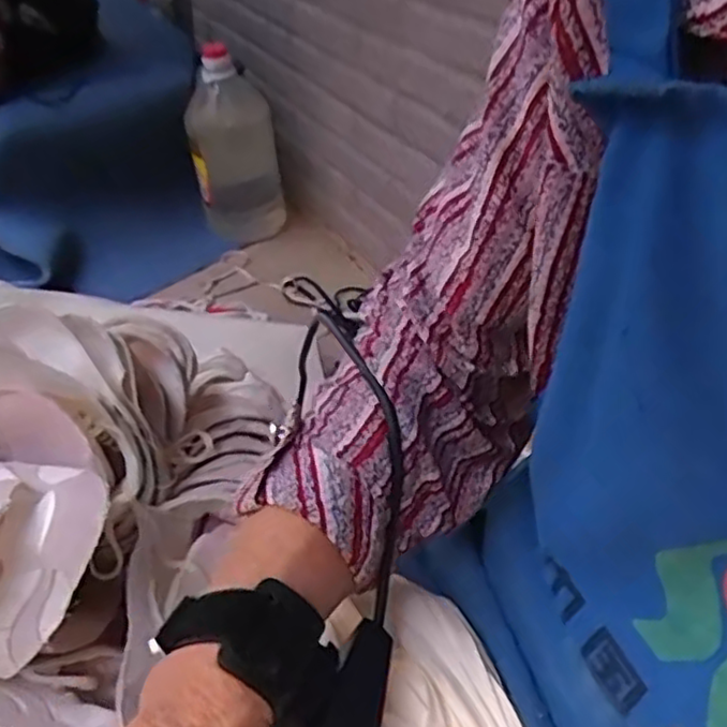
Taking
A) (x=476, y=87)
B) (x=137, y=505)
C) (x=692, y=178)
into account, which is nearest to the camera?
(x=692, y=178)

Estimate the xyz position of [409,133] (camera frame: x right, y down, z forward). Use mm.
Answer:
(69, -346, 1108)

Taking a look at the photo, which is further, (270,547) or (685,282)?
(270,547)

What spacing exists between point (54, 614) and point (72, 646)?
190mm

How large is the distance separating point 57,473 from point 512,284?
0.489 m

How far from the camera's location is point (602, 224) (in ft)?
0.783

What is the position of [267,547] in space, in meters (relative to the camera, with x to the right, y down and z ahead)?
(-0.037, 0.071, 0.285)

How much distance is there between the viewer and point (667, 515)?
0.242m

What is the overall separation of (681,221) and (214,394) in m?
0.729

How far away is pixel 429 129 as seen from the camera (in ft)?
3.498

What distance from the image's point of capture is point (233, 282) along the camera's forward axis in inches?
54.47

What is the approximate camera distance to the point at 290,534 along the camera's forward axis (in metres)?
0.286

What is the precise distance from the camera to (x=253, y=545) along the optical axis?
29.1 cm

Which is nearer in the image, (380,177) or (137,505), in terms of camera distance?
(137,505)

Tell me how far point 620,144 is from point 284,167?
1341 millimetres

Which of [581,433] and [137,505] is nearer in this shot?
[581,433]

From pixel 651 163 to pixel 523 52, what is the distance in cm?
7.5

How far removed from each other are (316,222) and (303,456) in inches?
47.54

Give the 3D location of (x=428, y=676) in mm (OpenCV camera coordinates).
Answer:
(29, 139, 328)

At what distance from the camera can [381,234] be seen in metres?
1.241

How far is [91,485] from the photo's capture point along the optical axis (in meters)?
0.573

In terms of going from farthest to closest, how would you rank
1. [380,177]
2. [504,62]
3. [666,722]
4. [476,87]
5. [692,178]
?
[380,177]
[476,87]
[504,62]
[666,722]
[692,178]

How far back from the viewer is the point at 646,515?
0.249m
